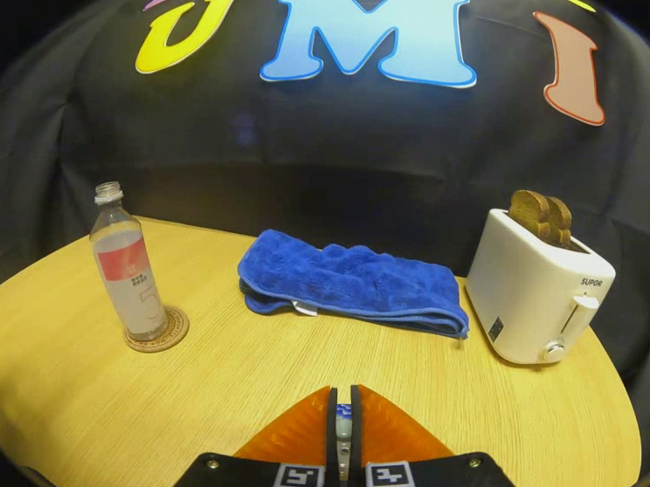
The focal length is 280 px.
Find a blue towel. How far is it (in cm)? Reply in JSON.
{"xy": [380, 288], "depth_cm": 37.2}
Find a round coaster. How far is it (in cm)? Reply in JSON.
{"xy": [175, 332], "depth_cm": 29.4}
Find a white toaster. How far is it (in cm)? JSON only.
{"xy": [535, 284], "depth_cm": 24.6}
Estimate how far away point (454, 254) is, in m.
0.482
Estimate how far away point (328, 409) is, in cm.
11.3
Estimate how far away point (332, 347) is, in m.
0.310
